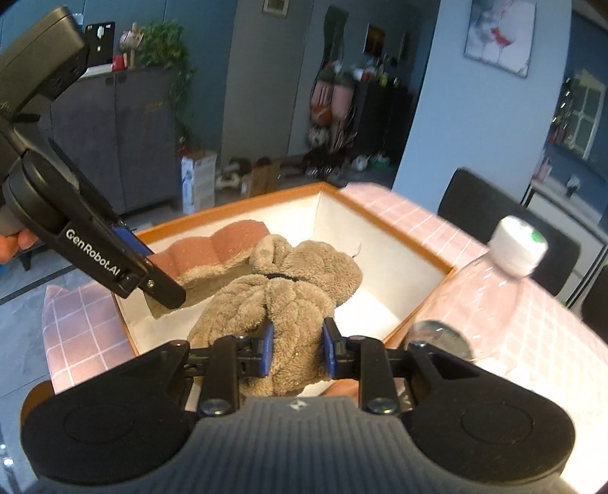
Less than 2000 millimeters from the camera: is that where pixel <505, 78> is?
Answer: yes
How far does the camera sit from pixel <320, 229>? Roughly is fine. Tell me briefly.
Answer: Close to 420 millimeters.
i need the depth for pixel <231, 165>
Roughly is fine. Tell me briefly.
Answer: Depth: 1908 millimeters.
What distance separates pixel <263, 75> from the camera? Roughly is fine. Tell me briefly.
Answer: About 1864 millimeters.
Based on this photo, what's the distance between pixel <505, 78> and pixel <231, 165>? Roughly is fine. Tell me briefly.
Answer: It comes to 1923 millimeters.
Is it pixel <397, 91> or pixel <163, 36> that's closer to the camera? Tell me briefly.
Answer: Pixel <163, 36> is closer to the camera.
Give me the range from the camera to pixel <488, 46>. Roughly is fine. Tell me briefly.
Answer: About 1080 millimeters from the camera.
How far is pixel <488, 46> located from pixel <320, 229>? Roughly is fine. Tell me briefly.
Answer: Estimated: 1753 millimeters.
